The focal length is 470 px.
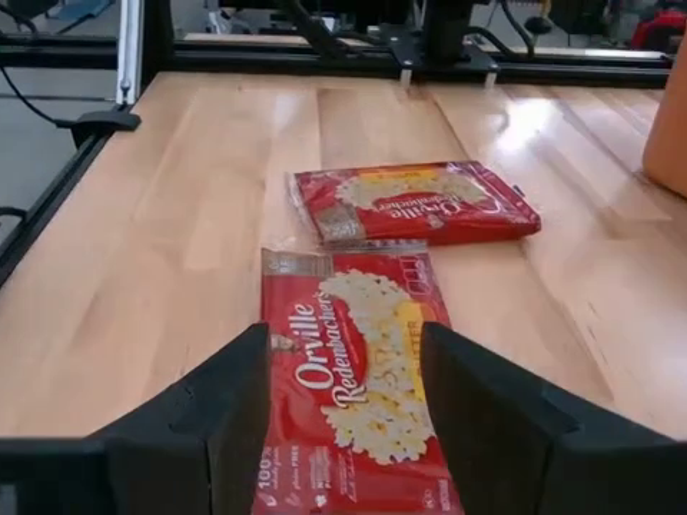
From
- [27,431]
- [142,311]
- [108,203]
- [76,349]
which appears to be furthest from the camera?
[108,203]

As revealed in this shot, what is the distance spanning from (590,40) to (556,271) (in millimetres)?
4339

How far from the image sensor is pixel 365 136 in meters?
0.456

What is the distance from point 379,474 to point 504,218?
0.207 m

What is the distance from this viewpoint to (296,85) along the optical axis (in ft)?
1.816

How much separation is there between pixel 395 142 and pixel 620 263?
8.50 inches

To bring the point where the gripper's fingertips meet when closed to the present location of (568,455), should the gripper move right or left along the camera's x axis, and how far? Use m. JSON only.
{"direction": "right", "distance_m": 0.025}

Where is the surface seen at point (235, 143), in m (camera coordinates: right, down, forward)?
(-0.100, -0.104, 0.421)

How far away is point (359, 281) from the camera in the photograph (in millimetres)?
270

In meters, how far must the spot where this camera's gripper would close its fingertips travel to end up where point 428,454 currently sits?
0.110

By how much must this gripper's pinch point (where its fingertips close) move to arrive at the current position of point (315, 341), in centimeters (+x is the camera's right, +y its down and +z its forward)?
(-1.6, 2.2, 12.2)

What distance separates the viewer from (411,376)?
224mm

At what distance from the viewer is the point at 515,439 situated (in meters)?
0.070

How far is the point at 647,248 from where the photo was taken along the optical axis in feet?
1.132

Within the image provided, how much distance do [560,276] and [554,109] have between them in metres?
0.319

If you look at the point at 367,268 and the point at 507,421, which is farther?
the point at 367,268

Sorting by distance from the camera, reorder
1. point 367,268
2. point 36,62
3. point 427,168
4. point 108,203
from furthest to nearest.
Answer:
point 36,62, point 427,168, point 108,203, point 367,268

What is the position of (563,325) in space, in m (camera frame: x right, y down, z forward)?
(0.125, 0.039, 0.276)

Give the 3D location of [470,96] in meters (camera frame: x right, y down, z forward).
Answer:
(0.148, -0.190, 0.562)

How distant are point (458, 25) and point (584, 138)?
20.4 centimetres

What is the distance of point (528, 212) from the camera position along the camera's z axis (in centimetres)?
34.0

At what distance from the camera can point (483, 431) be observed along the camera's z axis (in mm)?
79

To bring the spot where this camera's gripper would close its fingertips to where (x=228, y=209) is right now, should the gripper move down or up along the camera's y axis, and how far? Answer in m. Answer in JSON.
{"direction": "up", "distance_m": 0.055}

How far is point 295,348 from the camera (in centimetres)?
22.6

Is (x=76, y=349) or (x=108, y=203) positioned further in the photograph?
(x=108, y=203)

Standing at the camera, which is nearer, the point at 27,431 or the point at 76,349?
the point at 27,431

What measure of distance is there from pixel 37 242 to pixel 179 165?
5.14 inches
